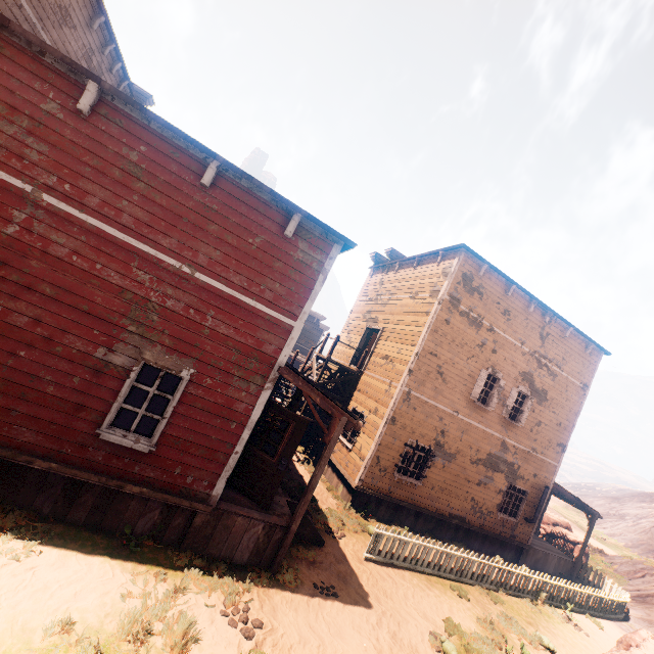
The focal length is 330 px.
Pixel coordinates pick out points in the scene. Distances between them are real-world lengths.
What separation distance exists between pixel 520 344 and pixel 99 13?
19.1m

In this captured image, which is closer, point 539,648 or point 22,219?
point 22,219

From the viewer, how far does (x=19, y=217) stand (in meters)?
5.30

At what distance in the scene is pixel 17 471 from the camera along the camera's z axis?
558 centimetres

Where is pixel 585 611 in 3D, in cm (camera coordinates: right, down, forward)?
(1036, 1143, 1313)

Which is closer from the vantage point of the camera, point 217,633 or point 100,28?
point 217,633

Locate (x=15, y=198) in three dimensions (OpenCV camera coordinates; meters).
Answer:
(-5.02, -2.07, 5.27)

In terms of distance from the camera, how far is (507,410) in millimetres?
14422

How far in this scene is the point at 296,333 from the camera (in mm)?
6938

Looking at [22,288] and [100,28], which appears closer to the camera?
[22,288]

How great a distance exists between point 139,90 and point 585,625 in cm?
3004

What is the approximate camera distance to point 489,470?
14359mm

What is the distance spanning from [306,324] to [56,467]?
29603mm

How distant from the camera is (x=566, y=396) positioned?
15750 millimetres

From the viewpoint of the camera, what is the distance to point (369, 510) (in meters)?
12.6

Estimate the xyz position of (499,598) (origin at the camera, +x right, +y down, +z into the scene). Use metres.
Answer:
(5.61, 8.84, 10.66)

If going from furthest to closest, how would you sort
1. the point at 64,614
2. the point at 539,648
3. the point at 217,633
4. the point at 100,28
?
1. the point at 100,28
2. the point at 539,648
3. the point at 217,633
4. the point at 64,614

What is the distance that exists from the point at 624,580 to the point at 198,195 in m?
32.4

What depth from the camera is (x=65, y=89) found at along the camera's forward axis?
5.40 meters

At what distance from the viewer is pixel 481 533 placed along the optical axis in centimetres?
1456

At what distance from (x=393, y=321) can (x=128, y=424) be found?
1109cm

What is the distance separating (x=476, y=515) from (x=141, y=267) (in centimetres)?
1591

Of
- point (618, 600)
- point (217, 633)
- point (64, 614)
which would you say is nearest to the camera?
point (64, 614)
